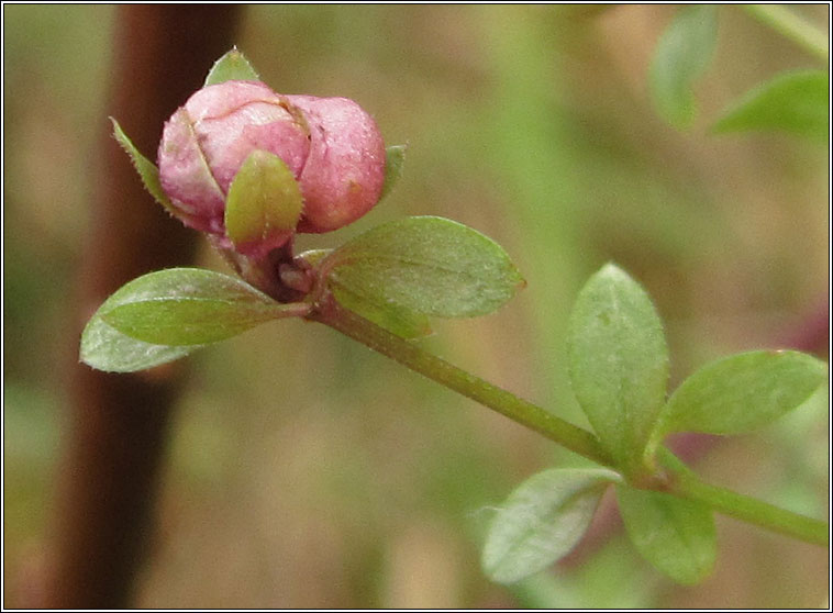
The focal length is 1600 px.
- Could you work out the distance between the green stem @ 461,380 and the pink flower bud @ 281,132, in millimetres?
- 10 millimetres
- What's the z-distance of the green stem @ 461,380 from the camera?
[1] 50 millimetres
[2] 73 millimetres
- 1
